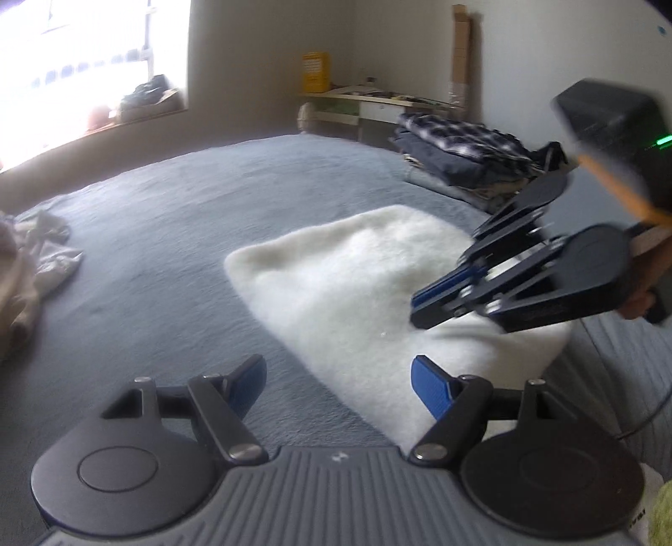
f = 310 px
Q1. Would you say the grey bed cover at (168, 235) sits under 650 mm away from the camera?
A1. yes

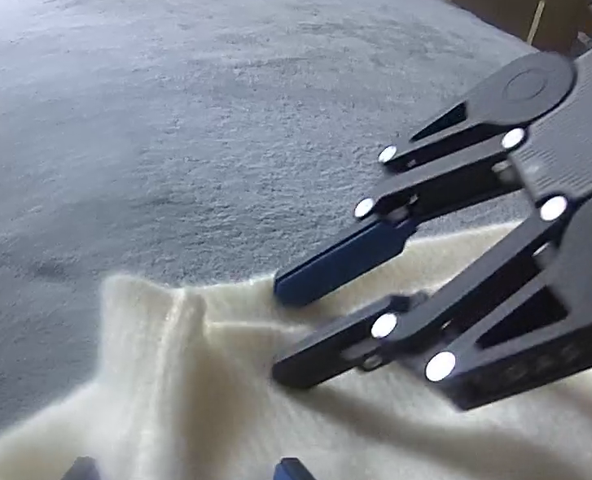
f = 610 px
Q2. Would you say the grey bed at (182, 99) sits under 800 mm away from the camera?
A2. yes

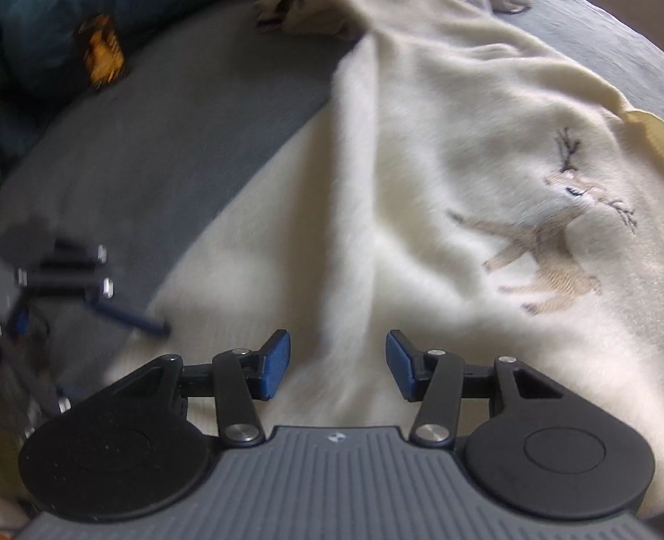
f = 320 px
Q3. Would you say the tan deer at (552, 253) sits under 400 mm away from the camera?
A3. yes

